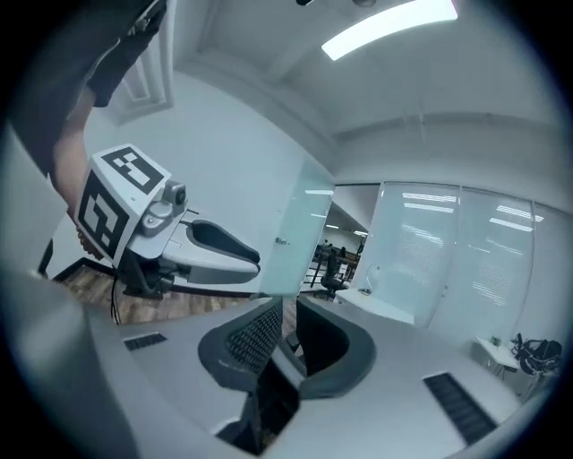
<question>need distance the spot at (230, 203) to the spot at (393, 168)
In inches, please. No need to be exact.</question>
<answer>91 in</answer>
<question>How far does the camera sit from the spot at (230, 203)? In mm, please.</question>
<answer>1551 mm</answer>
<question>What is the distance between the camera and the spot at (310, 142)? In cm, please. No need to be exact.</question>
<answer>210 cm</answer>
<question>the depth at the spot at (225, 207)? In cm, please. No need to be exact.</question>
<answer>153 cm</answer>
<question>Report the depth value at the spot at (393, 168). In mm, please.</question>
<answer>1582 mm</answer>
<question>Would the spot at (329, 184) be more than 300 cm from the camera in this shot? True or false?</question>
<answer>false</answer>
